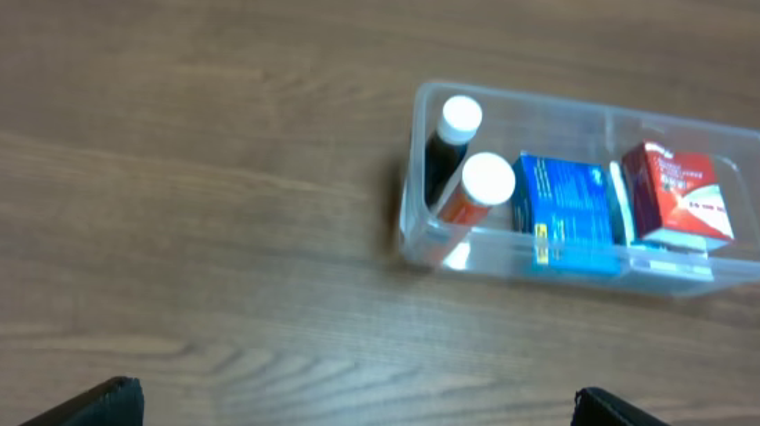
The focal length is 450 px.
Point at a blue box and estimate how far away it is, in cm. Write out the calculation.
Position in the image: (558, 199)
Edges: (514, 215), (609, 215)
Span in the image = 609 - 514 = 95 px
True span ≈ 8.3 cm
Depth = focal length × true span / span in the image = 450 × 8.3 / 95 = 39.3 cm
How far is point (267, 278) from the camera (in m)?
0.379
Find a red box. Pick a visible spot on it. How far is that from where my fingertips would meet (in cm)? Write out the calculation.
Where the fingertips would meet: at (351, 403), depth ≈ 9.5 cm
Red box: at (681, 220), depth ≈ 36.4 cm
Forward = object depth - fingertip depth = 36.4 - 9.5 = 26.9 cm
Right of the fingertips ≈ 26.7 cm
Down from the fingertips ≈ -5.3 cm
Straight-line distance = √(forward² + right² + down²) = √(26.9² + 26.7² + (-5.3)²) = 38.3 cm
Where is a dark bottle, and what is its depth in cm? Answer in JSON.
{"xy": [454, 133], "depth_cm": 32.7}
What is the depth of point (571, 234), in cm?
39.1
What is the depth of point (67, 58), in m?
0.440
